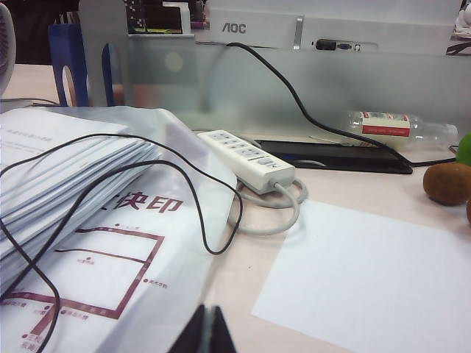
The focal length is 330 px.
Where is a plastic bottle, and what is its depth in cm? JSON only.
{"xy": [398, 130], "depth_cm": 59.2}
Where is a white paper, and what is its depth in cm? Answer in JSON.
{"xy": [363, 282], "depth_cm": 32.7}
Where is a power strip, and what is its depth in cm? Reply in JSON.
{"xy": [259, 169], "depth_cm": 44.3}
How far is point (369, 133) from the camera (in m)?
0.595
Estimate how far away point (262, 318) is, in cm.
28.6
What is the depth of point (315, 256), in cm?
35.9
